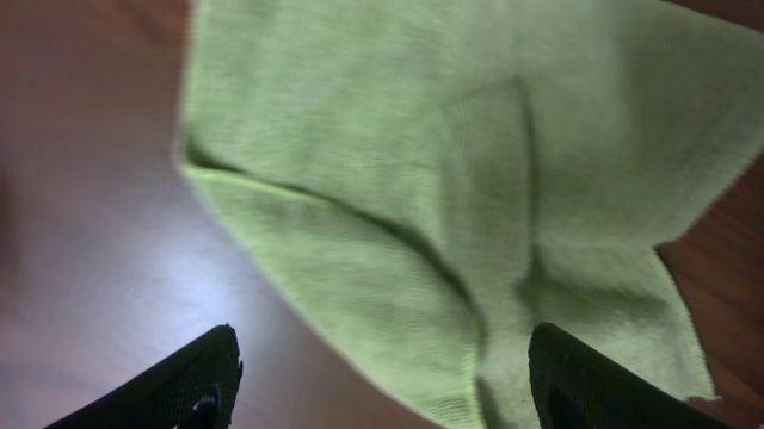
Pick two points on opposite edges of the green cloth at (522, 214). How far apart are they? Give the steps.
Actual size ≈ 26.6 cm
Edge pixels: (216, 214), (698, 214)
Apparent size = 698 - 216 = 482 px
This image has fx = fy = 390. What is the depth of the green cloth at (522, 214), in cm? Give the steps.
Distance = focal length · actual size / apparent size = 390 · 26.6 / 482 = 21.5 cm
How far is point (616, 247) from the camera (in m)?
0.213
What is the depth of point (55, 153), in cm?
21.3
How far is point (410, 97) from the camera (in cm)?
20.6
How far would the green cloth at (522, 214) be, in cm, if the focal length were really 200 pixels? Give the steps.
Distance = focal length · actual size / apparent size = 200 · 26.6 / 482 = 11.0 cm
